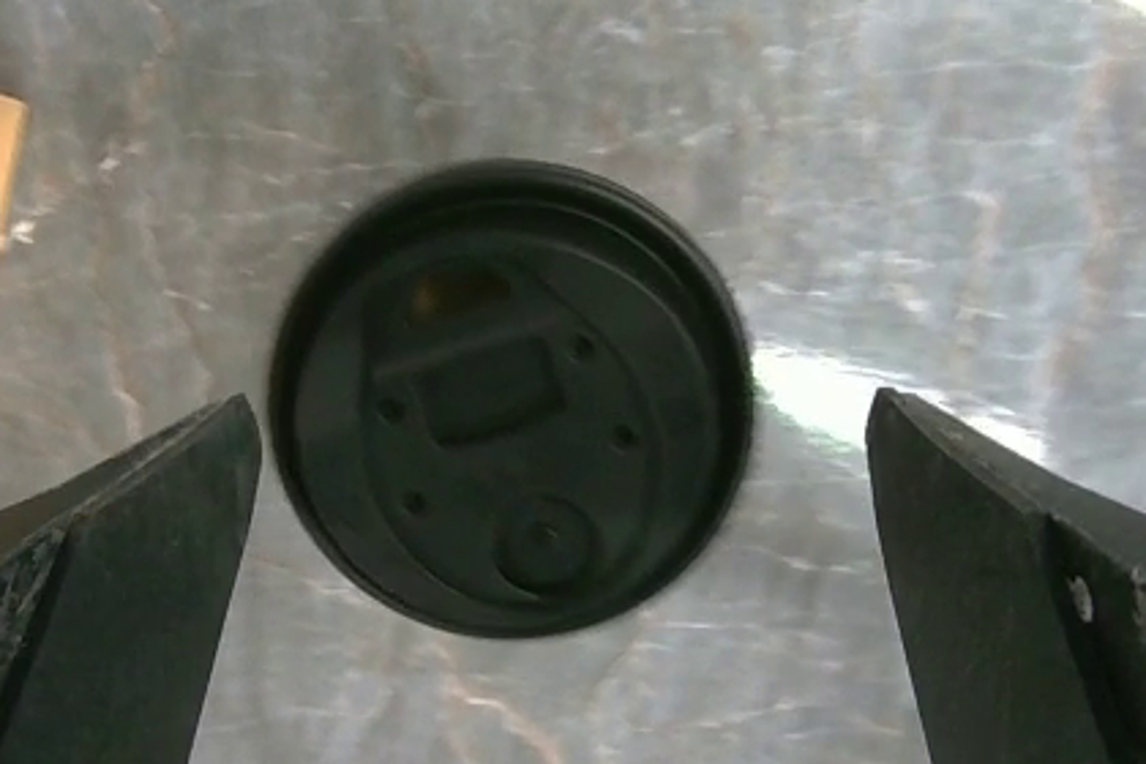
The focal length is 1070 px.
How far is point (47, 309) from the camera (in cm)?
28.7
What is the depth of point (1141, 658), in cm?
7.9
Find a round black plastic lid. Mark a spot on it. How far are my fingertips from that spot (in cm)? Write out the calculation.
Where the fingertips would meet: pixel (560, 421), depth ≈ 14.9 cm
Round black plastic lid: pixel (511, 399), depth ≈ 18.1 cm
Ahead = object depth − fingertip depth = 18.1 − 14.9 = 3.2 cm
Right of the fingertips ≈ -0.9 cm
Down from the fingertips ≈ 0.0 cm
Straight-line distance = √(ahead² + right² + down²) = √(3.2² + (-0.9)² + 0.0²) = 3.3 cm
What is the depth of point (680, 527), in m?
0.18
